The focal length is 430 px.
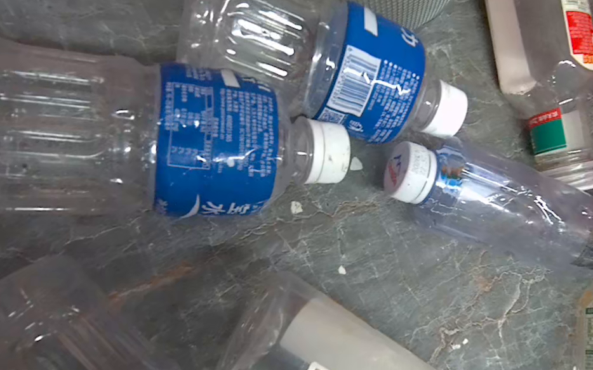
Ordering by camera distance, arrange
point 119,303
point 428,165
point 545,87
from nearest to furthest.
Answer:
1. point 119,303
2. point 428,165
3. point 545,87

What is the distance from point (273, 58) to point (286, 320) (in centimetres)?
11.1

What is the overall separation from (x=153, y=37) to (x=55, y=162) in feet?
0.356

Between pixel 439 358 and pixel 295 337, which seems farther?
pixel 439 358

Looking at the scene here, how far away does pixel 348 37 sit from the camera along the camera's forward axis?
211mm

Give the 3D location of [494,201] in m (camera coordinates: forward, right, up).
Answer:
(0.228, 0.113, -0.009)

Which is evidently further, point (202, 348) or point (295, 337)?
point (202, 348)

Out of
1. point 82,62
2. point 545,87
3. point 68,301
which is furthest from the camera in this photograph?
point 545,87

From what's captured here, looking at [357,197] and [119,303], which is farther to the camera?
[357,197]

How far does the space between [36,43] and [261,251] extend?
5.66 inches

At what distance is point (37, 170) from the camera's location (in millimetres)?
164

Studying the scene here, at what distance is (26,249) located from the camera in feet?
0.682

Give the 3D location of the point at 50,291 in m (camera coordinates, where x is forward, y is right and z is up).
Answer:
(0.157, -0.081, -0.034)

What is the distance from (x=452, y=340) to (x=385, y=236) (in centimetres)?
7.7

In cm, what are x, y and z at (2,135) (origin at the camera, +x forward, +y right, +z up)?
(16.0, -9.6, 1.5)

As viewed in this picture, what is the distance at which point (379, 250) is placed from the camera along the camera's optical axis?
258 mm

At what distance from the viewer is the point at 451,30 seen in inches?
12.72

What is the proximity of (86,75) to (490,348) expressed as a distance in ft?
0.867

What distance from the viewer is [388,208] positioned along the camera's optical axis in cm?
26.8

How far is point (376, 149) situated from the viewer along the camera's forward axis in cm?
27.5

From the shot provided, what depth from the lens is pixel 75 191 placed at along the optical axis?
169mm

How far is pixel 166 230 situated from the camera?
0.225m

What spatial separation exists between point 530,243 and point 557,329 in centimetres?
9.4
